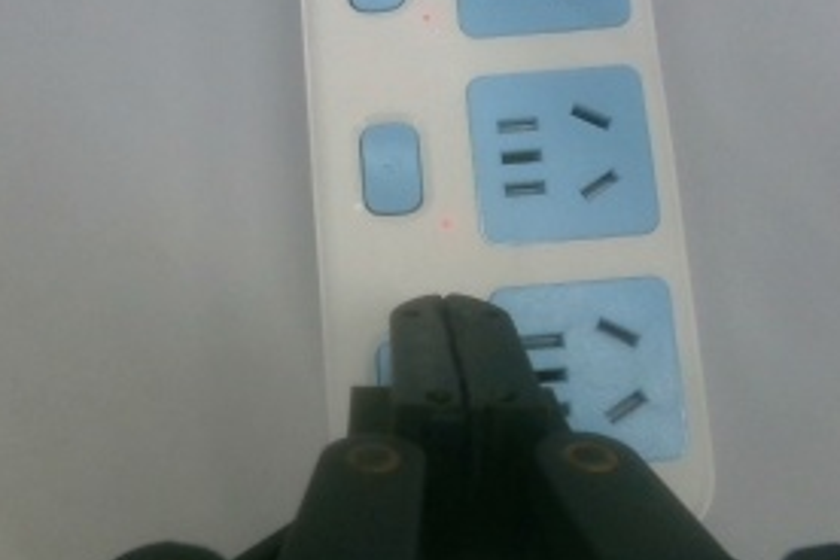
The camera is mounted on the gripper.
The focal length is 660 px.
Query: Not the length, the width: how wide is the matching switch at pixel column 391, row 168 (metres)? Just the number.
Result: 0.011
Query: How long is the matching switch at pixel column 391, row 168 physically (metres)? Just the number.
Result: 0.019
Query: If I'm looking through this camera, how far away is the matching switch at pixel column 391, row 168 (metres)? Just the number.
Result: 0.131
Query: please estimate depth for the lowest socket at pixel column 616, row 363
In metres, please. Just the number.
Result: 0.124
